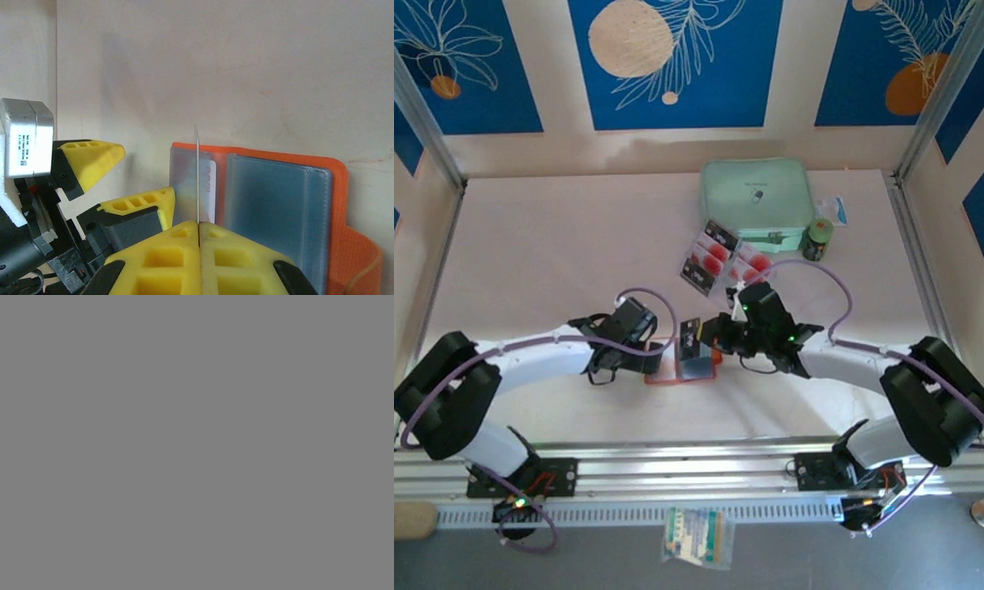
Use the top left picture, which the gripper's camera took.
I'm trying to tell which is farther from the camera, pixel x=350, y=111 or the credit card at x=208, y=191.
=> the credit card at x=208, y=191
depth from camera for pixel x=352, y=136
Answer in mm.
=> 114 mm
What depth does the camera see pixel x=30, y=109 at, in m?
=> 0.15 m
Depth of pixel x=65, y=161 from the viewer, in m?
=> 0.24 m
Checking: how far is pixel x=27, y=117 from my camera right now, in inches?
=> 6 in
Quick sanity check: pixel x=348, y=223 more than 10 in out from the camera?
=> no
